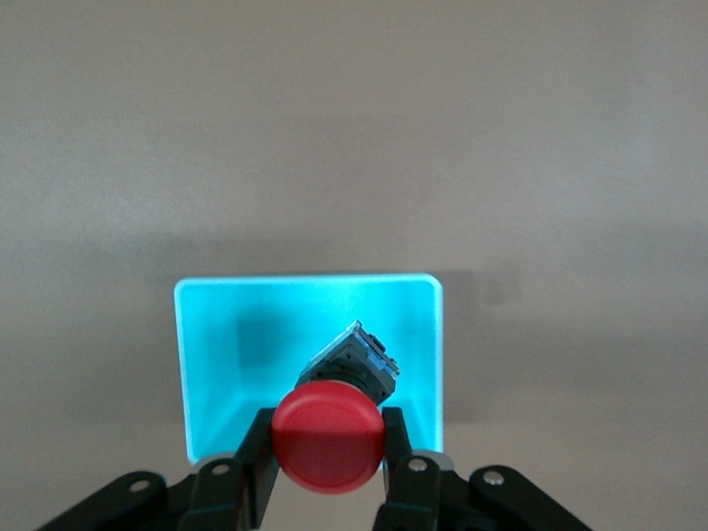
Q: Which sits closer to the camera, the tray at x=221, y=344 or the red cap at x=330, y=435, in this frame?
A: red cap
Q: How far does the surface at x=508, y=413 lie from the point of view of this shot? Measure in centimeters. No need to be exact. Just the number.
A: 30
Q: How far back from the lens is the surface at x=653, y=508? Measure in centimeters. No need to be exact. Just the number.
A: 31
